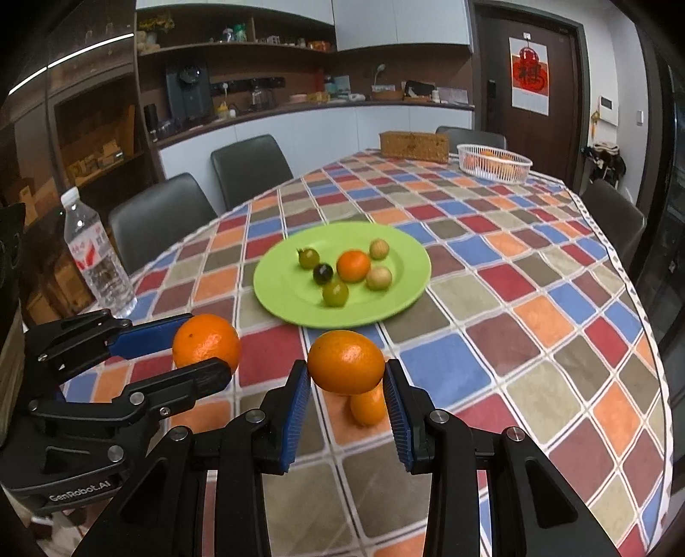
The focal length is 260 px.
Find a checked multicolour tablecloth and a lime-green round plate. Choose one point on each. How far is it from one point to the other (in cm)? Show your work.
Checked multicolour tablecloth: pixel (535, 343), depth ≈ 22.3 cm
Lime-green round plate: pixel (278, 296), depth ≈ 29.5 cm
Offset in the image plane ≈ 28.0 cm
Depth offset = 29.5 - 22.3 = 7.2 cm
Total distance = √(offset in the image plane² + depth offset²) = √(28.0² + 7.2²) = 28.9 cm
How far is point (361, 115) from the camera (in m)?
1.72
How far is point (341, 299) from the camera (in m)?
0.27
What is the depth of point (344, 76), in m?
1.74
